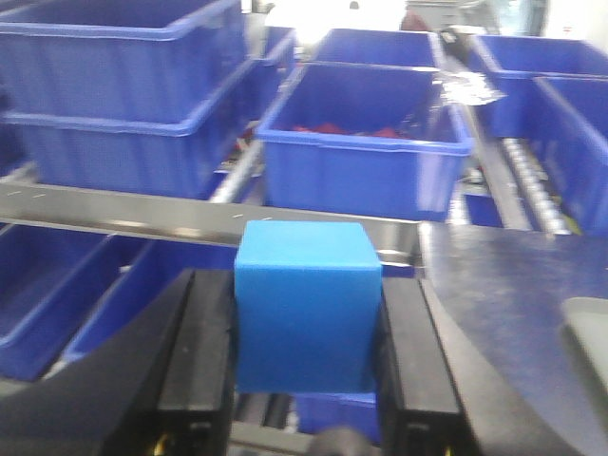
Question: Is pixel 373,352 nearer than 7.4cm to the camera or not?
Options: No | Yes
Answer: No

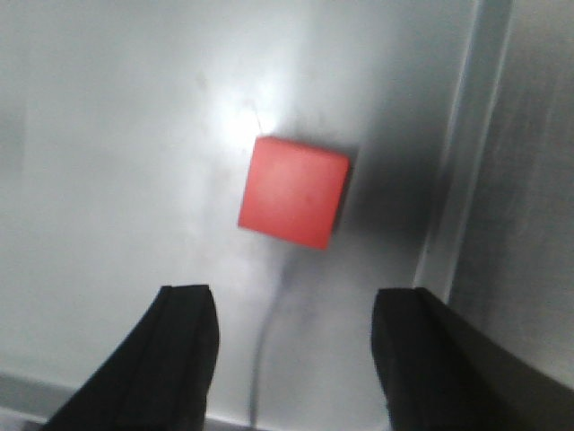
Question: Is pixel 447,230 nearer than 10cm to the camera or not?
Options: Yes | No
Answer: No

